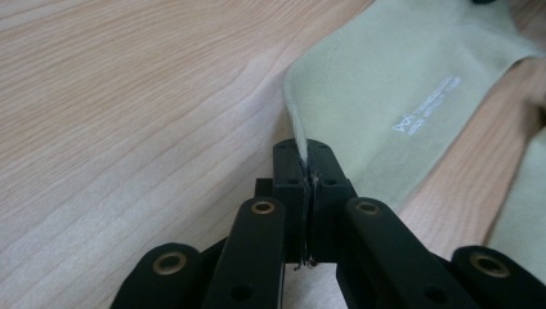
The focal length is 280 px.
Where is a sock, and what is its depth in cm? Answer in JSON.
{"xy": [398, 83], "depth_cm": 13.1}
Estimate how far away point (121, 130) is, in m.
0.112
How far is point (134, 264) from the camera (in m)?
0.095
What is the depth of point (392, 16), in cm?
15.2
